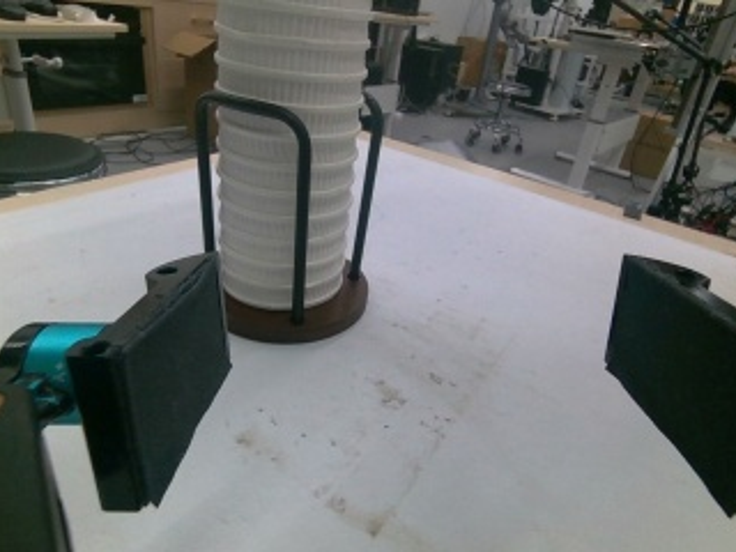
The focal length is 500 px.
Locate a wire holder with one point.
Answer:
(302, 208)

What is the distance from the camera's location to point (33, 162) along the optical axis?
3.373ft

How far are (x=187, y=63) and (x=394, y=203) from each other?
2408mm

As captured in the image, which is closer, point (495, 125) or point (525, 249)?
point (525, 249)

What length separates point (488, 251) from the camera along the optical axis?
427 mm

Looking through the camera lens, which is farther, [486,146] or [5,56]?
[486,146]

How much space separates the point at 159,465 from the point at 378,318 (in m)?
0.249

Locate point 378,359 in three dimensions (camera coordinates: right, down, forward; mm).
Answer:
(6, 47, 282)

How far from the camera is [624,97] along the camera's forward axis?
10.356ft

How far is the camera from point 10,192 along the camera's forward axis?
3.194ft

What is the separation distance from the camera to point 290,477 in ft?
0.683

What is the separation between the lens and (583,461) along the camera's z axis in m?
0.236

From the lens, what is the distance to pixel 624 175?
10.374 feet

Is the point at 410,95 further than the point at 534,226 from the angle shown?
Yes

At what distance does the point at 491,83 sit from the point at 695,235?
4114mm

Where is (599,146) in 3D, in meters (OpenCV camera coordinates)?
(1.204, -0.676, 2.574)

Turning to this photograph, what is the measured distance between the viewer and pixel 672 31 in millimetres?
1395

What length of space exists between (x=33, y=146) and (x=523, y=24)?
404.2 cm
